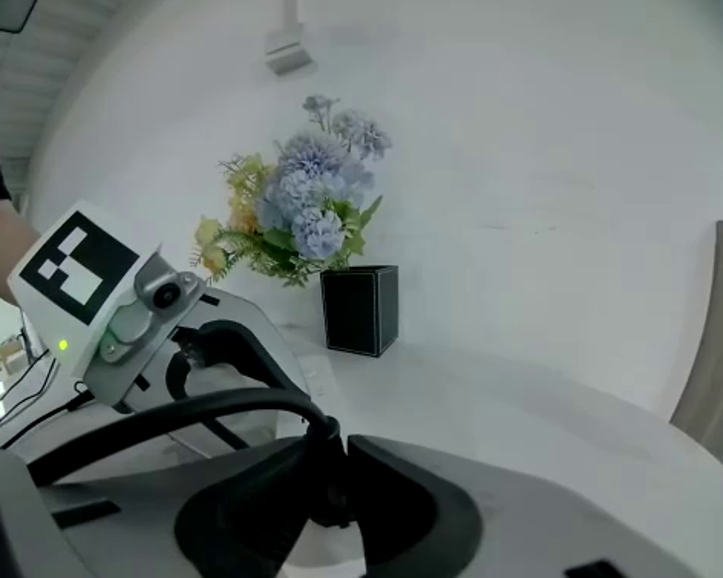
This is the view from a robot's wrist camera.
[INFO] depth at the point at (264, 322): 164 millimeters
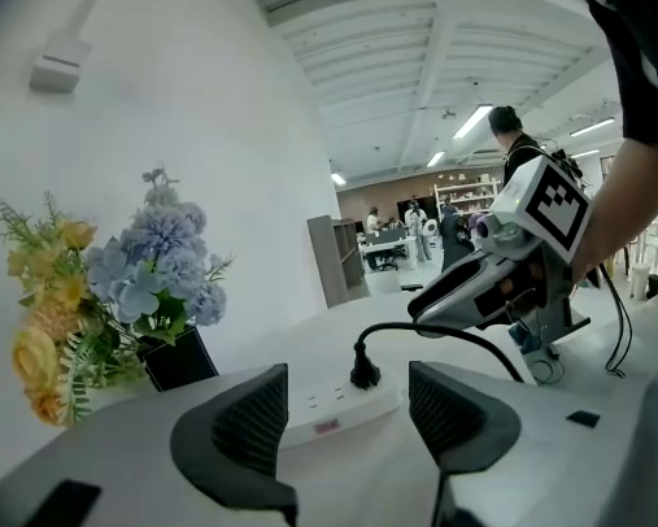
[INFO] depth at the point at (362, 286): 1738 millimeters
